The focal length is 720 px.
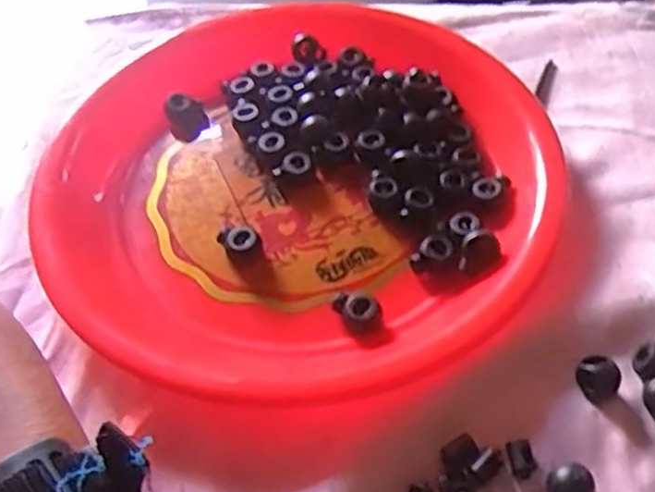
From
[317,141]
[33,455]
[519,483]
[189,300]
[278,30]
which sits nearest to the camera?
[33,455]

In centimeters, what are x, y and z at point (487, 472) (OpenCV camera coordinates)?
(6.3, 8.9, 28.4)

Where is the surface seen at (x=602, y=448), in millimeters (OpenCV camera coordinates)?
(112, 82, 288)

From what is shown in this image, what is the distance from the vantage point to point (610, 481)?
282mm

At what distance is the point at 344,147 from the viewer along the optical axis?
1.251 feet

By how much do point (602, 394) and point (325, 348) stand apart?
4.72 inches

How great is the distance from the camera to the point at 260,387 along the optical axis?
0.960 feet

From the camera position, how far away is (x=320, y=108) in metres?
0.393

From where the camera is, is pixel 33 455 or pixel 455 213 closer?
pixel 33 455

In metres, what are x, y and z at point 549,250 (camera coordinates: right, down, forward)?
(0.101, 0.002, 0.321)

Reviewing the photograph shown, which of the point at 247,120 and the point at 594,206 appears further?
the point at 247,120

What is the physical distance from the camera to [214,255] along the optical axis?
35.7cm

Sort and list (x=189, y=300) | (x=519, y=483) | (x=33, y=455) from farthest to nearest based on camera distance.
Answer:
1. (x=189, y=300)
2. (x=519, y=483)
3. (x=33, y=455)

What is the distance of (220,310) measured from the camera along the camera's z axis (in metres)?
0.338

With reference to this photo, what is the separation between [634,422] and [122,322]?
0.222 meters

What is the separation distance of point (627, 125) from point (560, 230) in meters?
0.106

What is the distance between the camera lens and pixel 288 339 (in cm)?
32.9

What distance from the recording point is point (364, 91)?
1.298 ft

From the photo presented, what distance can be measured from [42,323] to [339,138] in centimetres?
17.3

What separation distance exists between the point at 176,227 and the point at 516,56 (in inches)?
9.17

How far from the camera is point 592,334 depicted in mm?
310

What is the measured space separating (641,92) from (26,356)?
351mm

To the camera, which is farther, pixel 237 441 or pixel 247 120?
pixel 247 120
